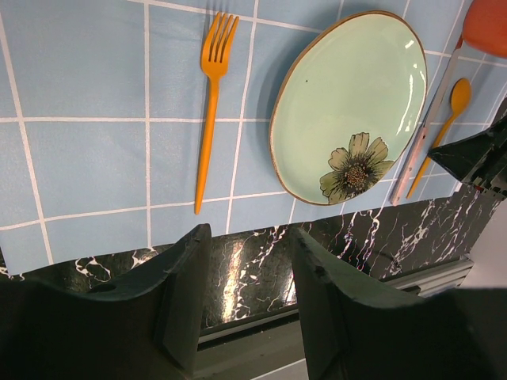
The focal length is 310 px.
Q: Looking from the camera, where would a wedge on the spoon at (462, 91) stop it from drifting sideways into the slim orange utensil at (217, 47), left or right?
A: Left
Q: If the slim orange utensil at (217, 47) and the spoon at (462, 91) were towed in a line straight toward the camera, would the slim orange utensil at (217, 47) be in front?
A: Yes
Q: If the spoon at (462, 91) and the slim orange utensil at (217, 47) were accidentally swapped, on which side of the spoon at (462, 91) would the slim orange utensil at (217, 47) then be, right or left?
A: Right
